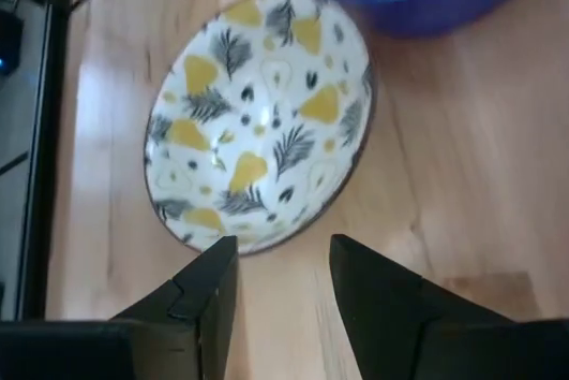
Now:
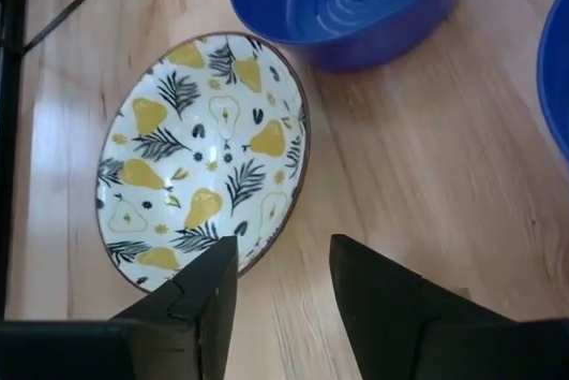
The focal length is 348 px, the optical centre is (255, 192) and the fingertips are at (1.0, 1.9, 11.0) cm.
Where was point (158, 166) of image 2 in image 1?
[205, 128]
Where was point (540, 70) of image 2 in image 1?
out of view
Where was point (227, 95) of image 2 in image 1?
[281, 56]
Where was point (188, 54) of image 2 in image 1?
[246, 11]
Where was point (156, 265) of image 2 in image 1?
[202, 225]
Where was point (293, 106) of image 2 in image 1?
[354, 69]
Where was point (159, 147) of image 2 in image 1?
[207, 108]
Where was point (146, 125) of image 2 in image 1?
[196, 84]
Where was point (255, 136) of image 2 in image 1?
[307, 102]
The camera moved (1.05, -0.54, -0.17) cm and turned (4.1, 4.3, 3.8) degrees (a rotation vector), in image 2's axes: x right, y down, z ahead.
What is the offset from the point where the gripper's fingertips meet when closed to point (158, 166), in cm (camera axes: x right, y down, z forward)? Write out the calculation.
Same point in image 1: (205, 128)
Lens distortion: small
Without the rotation = (205, 128) rotated by (-4.1, -4.3, -3.8) degrees = (175, 157)
Shift in x = 175 − 158 = 17 px
Pixels from centre = 175 − 255 = -80 px
Depth = (focal length × move right − pixels from centre × move ahead) / shift = (348 × 1.05 − (-80) × (-0.17)) / 17 = (365.4 − 13.6) / 17 = 351.8 / 17 = 20.7 cm
Right of the camera = (x − centre x) × depth / focal length = (158 − 255) × 20.7 / 348 = -5.8 cm
Down from the camera = (y − centre y) × depth / focal length = (166 − 192) × 20.7 / 348 = -1.5 cm
From the fingertips = (right, down, depth) − fingertips = (-5.8, -1.5, 20.7) − (1.0, 1.9, 11.0) = (-6.8, -3.4, 9.7) cm
If I closed now, would that point be between the fingertips? no
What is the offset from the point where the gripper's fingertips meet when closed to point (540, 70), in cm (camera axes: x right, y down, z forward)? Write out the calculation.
Same point in image 1: out of view, so can't triangulate
Depth ≈ 9.9 cm
Right of the camera = (x − centre x) × depth / focal length = (540 − 255) × 9.9 / 348 = 8.1 cm
Down from the camera = (y − centre y) × depth / focal length = (70 − 192) × 9.9 / 348 = -3.5 cm
From the fingertips = (right, down, depth) − fingertips = (8.1, -3.5, 9.9) − (1.0, 1.9, 11.0) = (7.1, -5.4, -1.1) cm
If I closed now, would that point be between the fingertips? no
